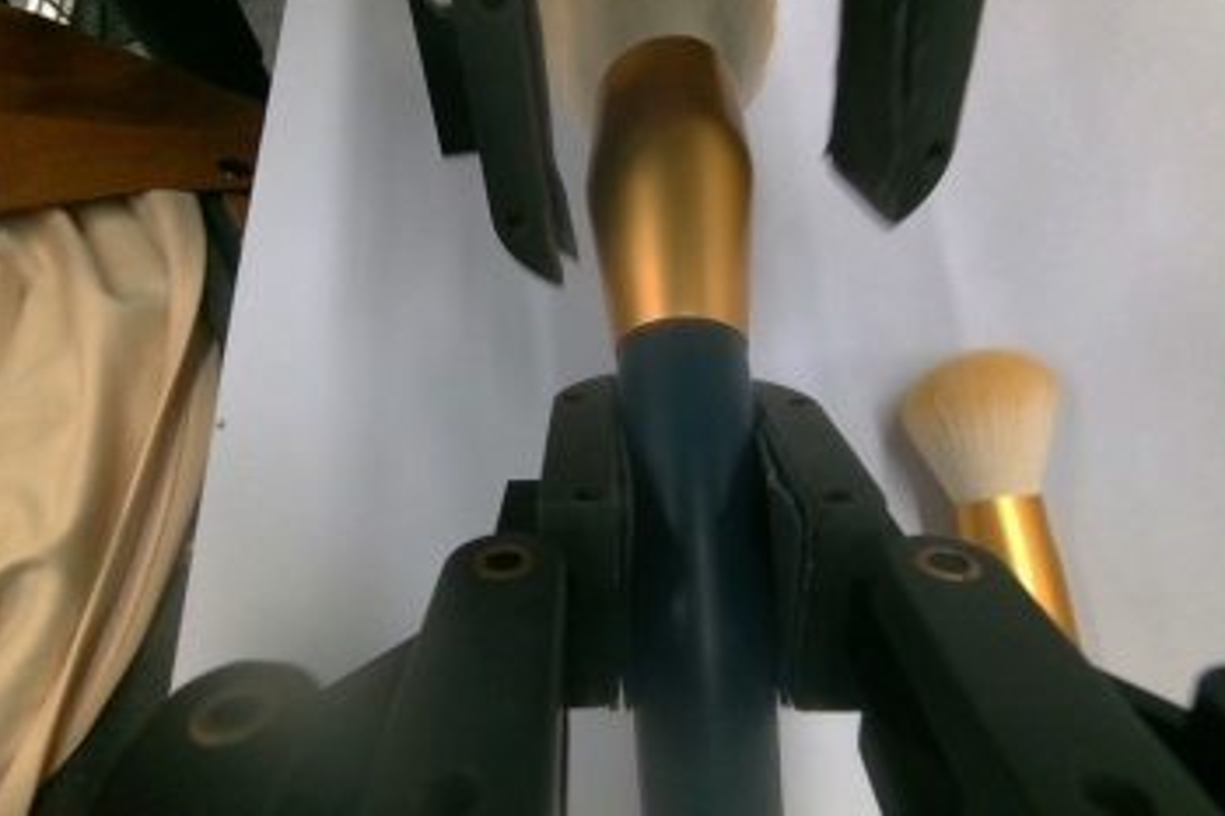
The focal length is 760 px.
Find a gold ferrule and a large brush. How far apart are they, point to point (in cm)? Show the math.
Gold ferrule: pixel (670, 159), depth ≈ 8.8 cm
Large brush: pixel (656, 36), depth ≈ 9.6 cm
Difference across the image ≈ 1.8 cm
Depth difference = 9.6 − 8.8 = 0.8 cm
Total distance = √(difference across the image² + depth difference²) = √(1.8² + 0.8²) = 2.0 cm
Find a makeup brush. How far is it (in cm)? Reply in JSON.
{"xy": [981, 404], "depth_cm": 14.6}
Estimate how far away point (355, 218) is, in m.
0.20
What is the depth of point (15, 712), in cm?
22.5
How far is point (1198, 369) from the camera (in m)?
0.17
